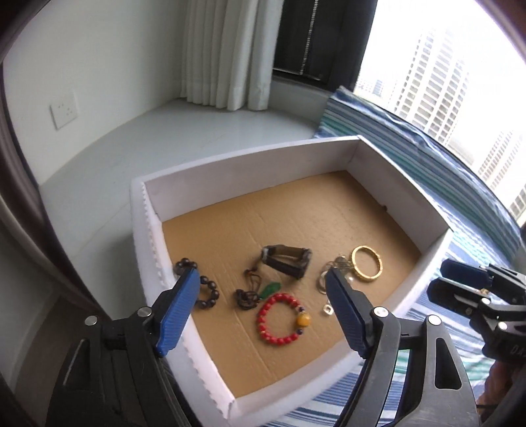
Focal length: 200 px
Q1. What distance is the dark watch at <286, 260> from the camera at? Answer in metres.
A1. 0.283 m.

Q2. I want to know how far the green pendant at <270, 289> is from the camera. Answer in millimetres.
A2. 265 mm.

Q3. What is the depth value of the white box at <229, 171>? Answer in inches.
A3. 12.3 in.

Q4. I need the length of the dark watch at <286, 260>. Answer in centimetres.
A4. 6.7 cm.

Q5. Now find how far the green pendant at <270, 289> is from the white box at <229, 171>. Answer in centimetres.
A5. 18.8 cm.

